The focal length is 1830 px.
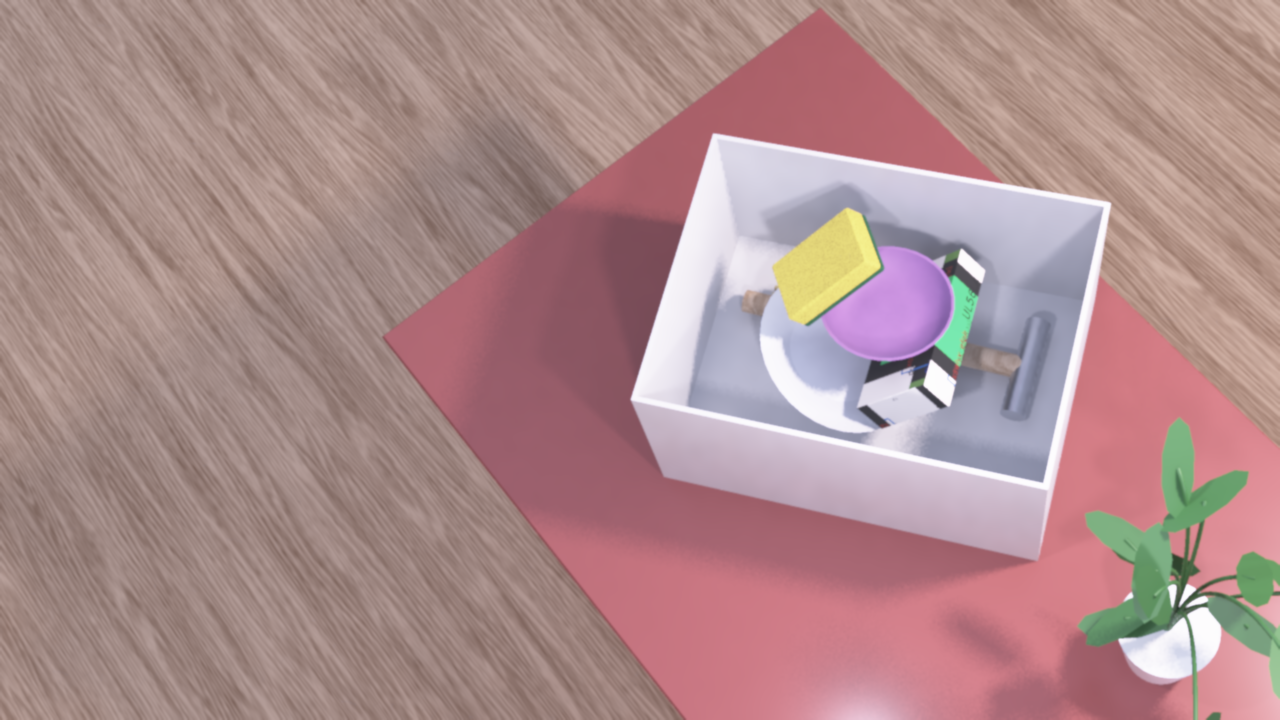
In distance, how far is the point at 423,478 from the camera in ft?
9.221

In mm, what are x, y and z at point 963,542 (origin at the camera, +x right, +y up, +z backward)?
(331, -187, -1873)

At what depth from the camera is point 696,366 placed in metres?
1.981

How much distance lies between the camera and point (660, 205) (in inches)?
82.32

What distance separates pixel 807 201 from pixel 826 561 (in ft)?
1.242

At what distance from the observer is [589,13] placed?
3.104m

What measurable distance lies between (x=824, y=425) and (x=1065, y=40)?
132.0cm

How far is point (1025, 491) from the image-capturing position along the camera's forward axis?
1.681 meters

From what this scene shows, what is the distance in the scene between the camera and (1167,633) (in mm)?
1725

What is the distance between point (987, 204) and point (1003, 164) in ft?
3.534

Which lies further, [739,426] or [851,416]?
[851,416]

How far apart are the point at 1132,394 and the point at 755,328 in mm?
406

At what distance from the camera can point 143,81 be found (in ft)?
10.479

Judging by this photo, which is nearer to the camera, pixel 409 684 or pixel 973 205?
pixel 973 205

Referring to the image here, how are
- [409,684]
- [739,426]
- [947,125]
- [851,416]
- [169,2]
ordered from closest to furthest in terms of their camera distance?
[739,426] → [851,416] → [409,684] → [947,125] → [169,2]

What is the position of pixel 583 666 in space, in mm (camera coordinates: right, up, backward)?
(-82, -445, -2653)

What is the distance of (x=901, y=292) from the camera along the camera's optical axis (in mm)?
1873
